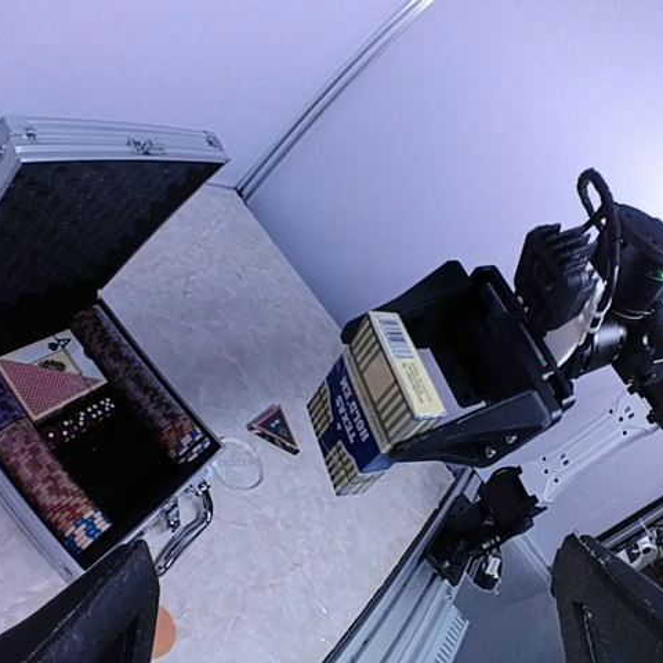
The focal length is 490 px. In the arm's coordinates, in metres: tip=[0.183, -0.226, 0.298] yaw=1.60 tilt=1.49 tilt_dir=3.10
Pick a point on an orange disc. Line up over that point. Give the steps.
Orange disc: at (167, 634)
Spot straight below the gripper: below the image
Gap right in the image ~ 0.076 m
Gap up in the image ~ 0.085 m
Image right, in the arm's axes = (cos(yaw), sin(yaw)) = (cos(1.60), sin(1.60)) = (-0.029, 1.000)
Image up, in the arm's axes = (-sin(yaw), cos(yaw)) = (-1.000, -0.029)
Move = gap right * image right + gap up * image up = 0.076 * (-0.029, 1.000) + 0.085 * (-1.000, -0.029) = (-0.087, 0.074) m
Target = tip + move = (0.183, -0.226) + (-0.087, 0.074) = (0.096, -0.152) m
Distance to move = sqrt((-0.087)**2 + 0.074**2) = 0.114 m
Lined up before the move (within 0.02 m)? 0.114 >= 0.02, so no
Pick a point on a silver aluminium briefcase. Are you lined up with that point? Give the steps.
Silver aluminium briefcase: at (80, 438)
Spot straight below the gripper: below the image
Gap right in the image ~ -0.050 m
Gap up in the image ~ 0.208 m
Image right, in the arm's axes = (cos(yaw), sin(yaw)) = (cos(1.60), sin(1.60)) = (-0.029, 1.000)
Image up, in the arm's axes = (-sin(yaw), cos(yaw)) = (-1.000, -0.029)
Move = gap right * image right + gap up * image up = -0.050 * (-0.029, 1.000) + 0.208 * (-1.000, -0.029) = (-0.207, -0.056) m
Target = tip + move = (0.183, -0.226) + (-0.207, -0.056) = (-0.024, -0.282) m
Distance to move = sqrt((-0.207)**2 + (-0.056)**2) = 0.214 m
Lined up (within 0.02 m)? 0.214 >= 0.02, so no
